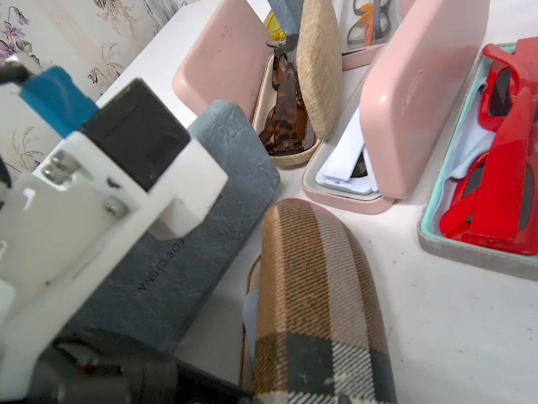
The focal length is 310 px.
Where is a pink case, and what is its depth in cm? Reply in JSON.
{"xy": [220, 71], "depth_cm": 27.0}
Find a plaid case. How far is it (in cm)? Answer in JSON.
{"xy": [323, 356], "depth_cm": 9.4}
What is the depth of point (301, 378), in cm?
8.6
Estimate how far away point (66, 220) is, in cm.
9.9
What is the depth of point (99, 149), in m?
0.099
